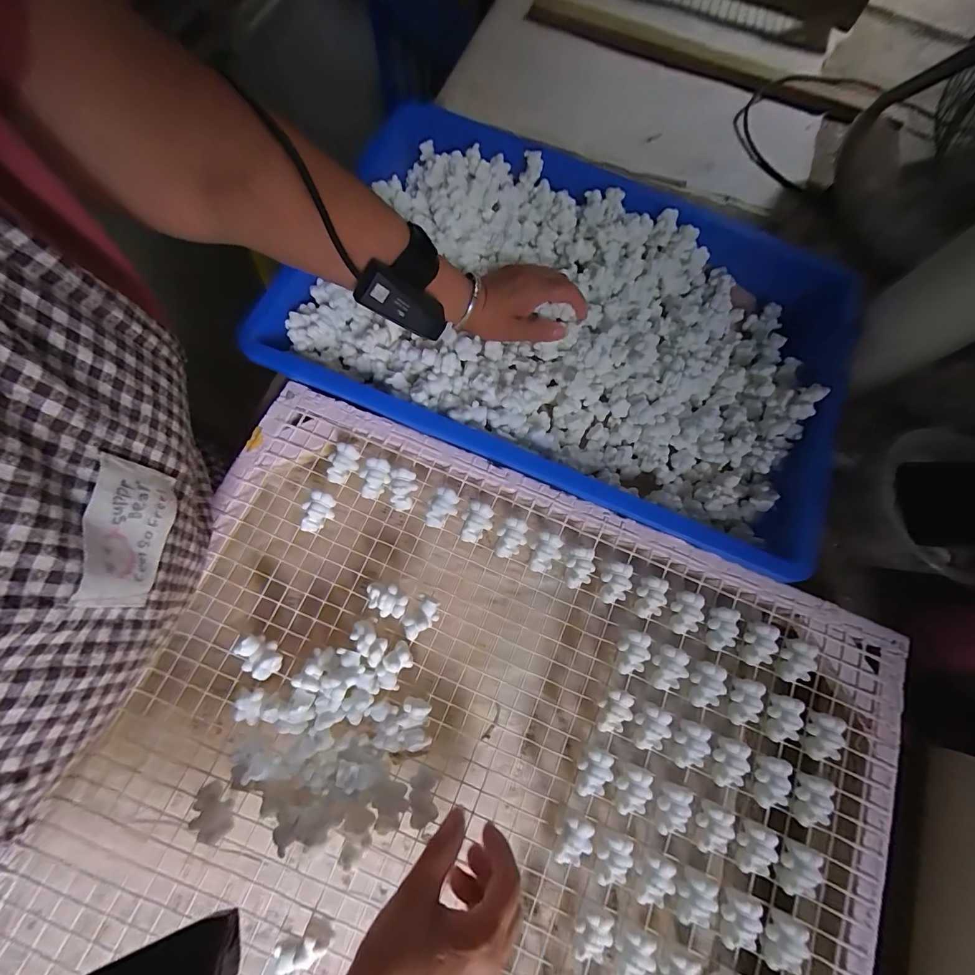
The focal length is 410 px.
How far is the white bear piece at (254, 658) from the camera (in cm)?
32.2
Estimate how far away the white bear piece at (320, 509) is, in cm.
35.7
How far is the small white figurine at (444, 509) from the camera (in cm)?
35.8
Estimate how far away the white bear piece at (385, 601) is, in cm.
34.1
